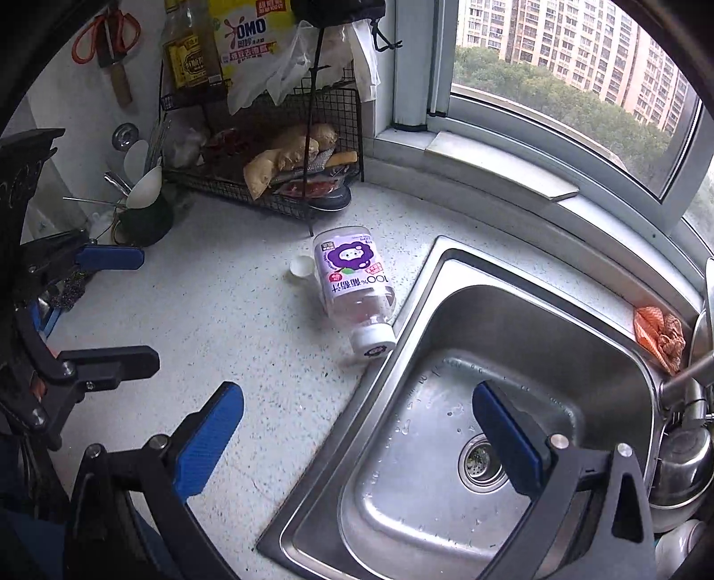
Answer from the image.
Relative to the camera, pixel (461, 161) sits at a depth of 0.322 m.
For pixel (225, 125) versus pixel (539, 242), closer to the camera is pixel (539, 242).
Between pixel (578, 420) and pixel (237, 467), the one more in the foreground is pixel (237, 467).
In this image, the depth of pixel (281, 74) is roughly 0.208 m.
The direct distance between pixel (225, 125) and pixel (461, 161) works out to 0.435 m.
